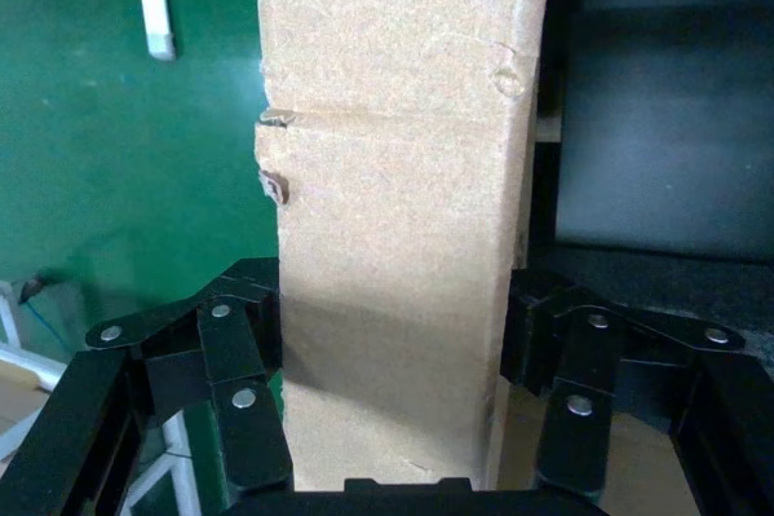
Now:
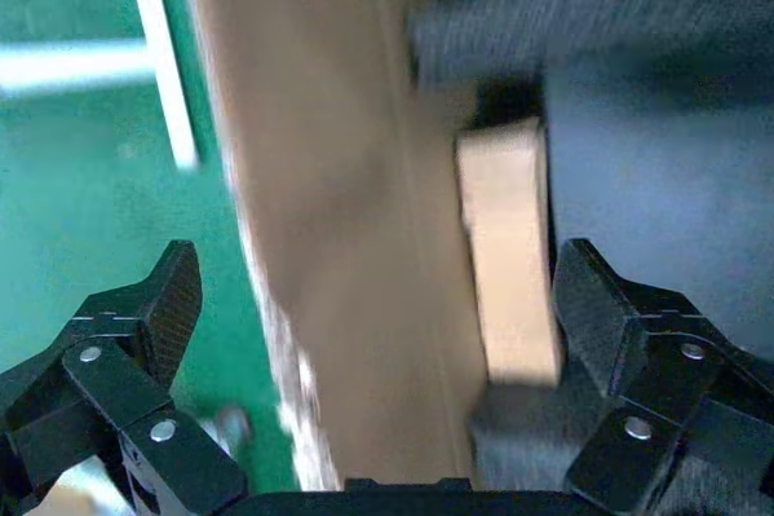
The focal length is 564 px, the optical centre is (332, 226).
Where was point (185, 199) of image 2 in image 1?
[154, 88]
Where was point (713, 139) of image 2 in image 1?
[737, 19]
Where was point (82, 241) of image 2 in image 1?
[37, 123]
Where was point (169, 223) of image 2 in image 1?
[135, 111]
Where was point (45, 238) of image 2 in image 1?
out of view
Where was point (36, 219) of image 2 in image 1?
out of view
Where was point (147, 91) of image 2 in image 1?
out of view
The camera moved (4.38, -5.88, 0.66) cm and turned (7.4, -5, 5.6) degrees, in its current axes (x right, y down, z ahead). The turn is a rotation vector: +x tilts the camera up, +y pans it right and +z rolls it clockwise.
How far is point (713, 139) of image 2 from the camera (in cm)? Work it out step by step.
In image 1: (737, 19)
Lens distortion: small
Corrected for the turn = (737, 19) rotated by (-7.4, 5, -5.6) degrees = (776, 46)
Shift in y = 46 − 139 = -93 px
Pixels from centre = 46 − 226 = -180 px
Depth = (focal length × move down − pixels from centre × move ahead) / shift = (564 × (-5.88) − (-180) × 0.66) / (-93) = (-3316.32 − (-118.8)) / (-93) = -3197.52 / (-93) = 34.4 cm
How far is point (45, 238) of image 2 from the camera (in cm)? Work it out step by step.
In image 1: out of view, so can't triangulate
Depth ≈ 202.4 cm
